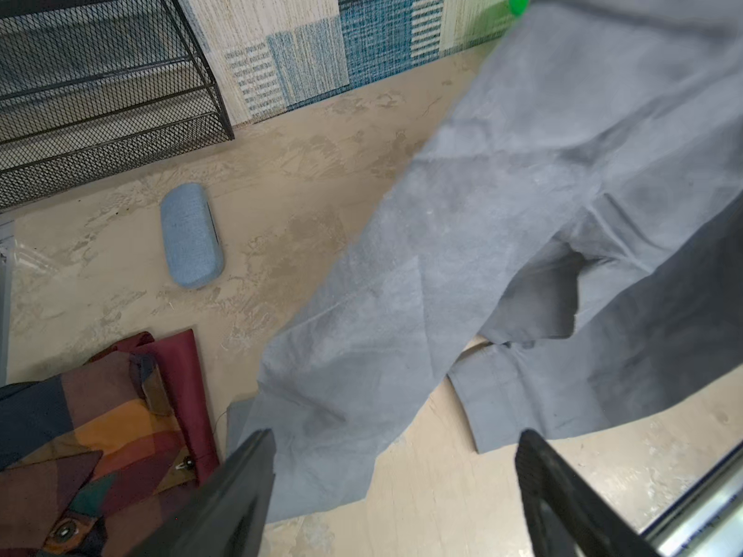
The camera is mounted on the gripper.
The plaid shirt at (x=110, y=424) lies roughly 322 millimeters from the fingertips.
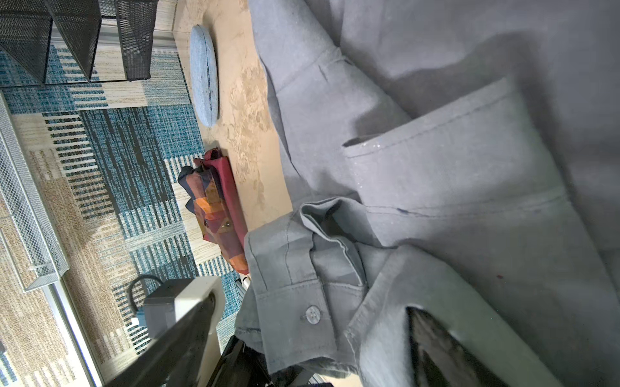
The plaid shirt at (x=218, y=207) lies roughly 425 millimeters from the fingertips.
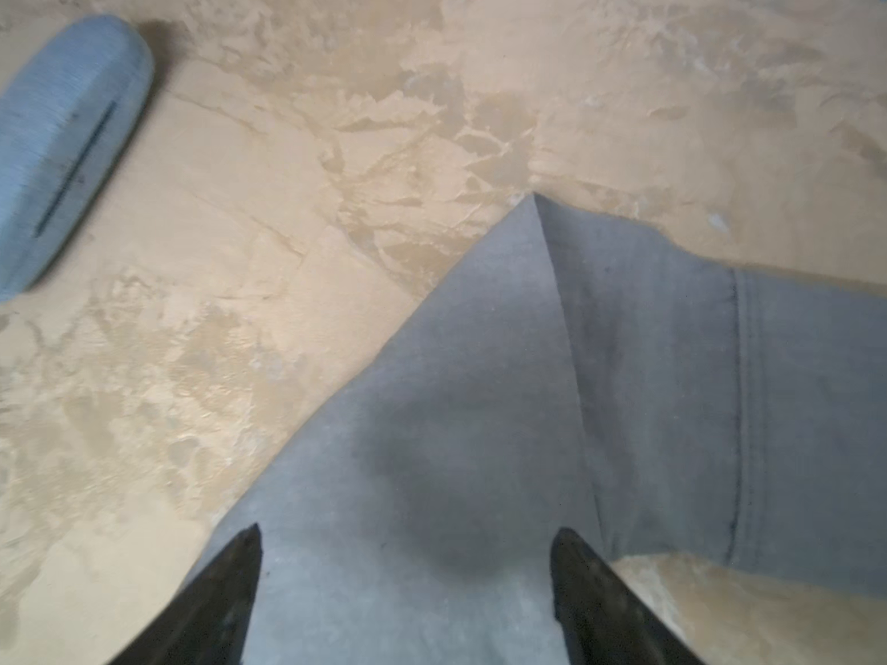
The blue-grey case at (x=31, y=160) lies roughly 239 millimeters from the fingertips.
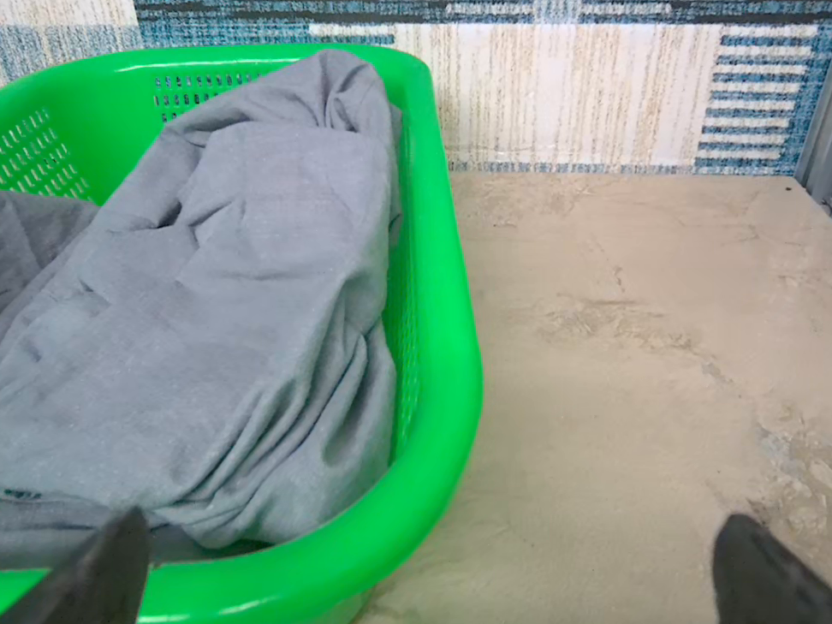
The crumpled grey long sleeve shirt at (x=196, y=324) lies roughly 190 millimeters from the fingertips.
